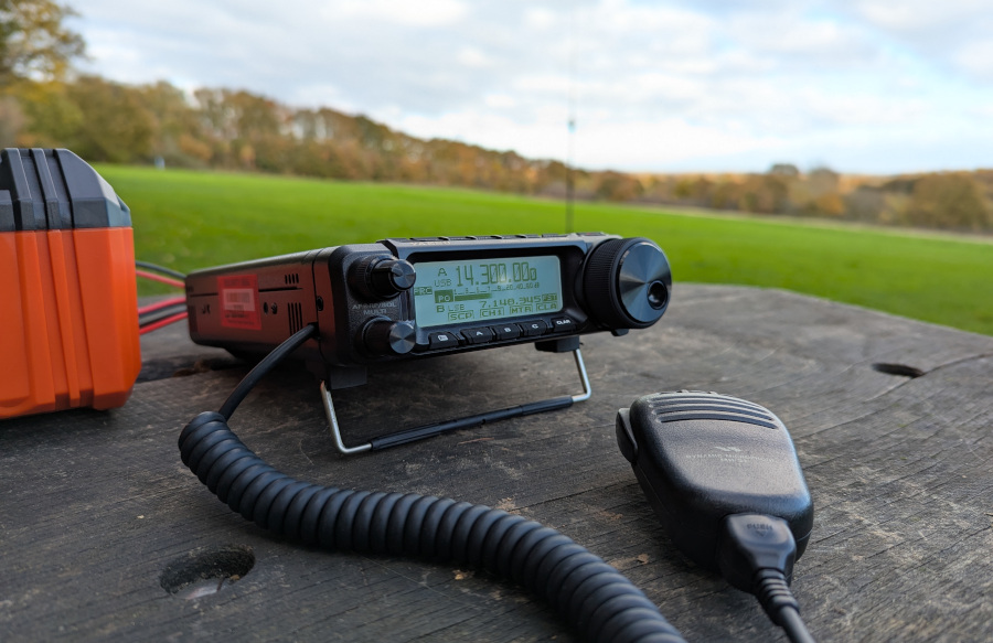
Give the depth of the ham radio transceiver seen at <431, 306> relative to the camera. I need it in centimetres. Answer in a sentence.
I'd estimate 34 centimetres.
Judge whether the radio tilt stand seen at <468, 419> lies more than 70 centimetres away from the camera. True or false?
false
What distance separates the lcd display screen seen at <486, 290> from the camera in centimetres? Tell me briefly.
Roughly 35 centimetres from the viewpoint.
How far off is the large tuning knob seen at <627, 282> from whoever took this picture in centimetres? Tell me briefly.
36 centimetres.
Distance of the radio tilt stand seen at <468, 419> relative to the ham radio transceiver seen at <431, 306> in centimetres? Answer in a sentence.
My estimate is 6 centimetres.
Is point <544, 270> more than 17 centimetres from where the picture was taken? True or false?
true
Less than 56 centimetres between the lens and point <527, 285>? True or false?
true
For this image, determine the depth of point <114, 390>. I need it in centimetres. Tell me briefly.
37 centimetres or so.
